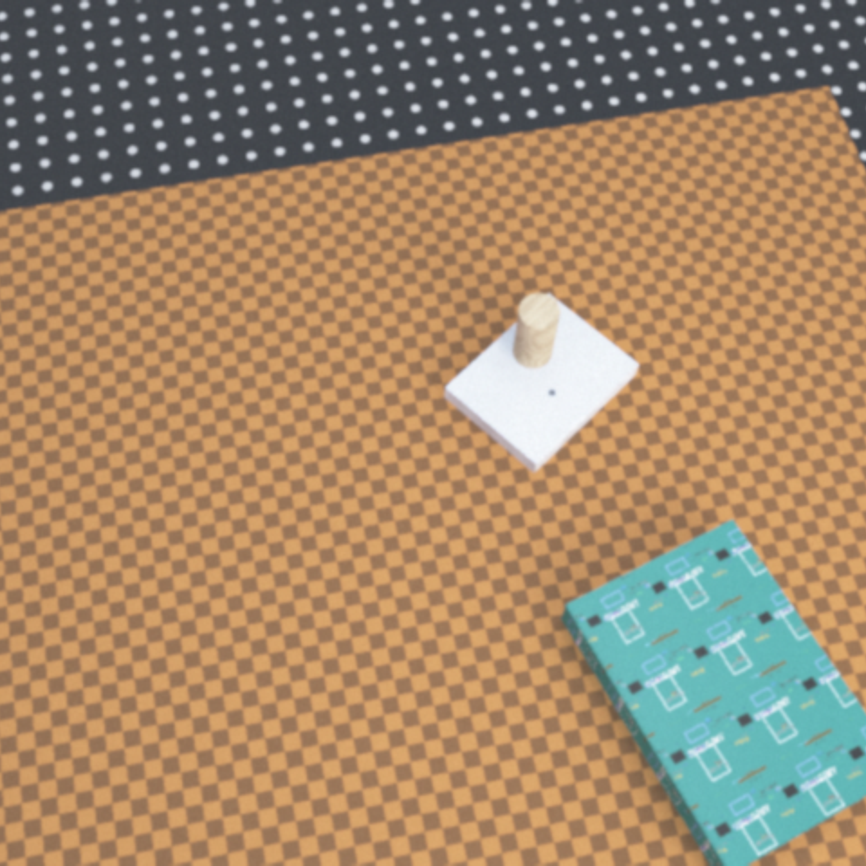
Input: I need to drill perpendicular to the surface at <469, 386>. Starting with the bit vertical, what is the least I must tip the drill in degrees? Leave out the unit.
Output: 0
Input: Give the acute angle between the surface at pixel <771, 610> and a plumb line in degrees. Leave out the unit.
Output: 90
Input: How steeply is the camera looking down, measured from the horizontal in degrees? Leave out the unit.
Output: 63
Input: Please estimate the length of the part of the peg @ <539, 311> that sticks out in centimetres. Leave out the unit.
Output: 6
